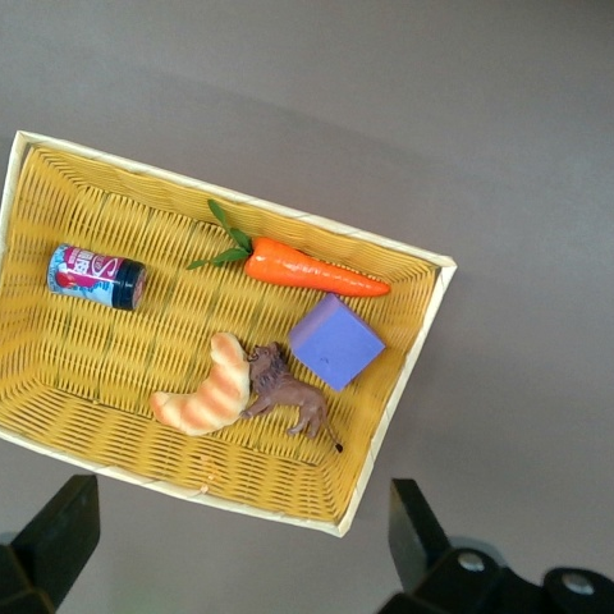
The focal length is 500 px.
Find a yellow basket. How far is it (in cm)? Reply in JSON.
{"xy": [10, 321], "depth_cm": 46.7}
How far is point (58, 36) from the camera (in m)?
0.450
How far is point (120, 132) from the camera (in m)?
0.467
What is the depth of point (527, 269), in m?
0.495
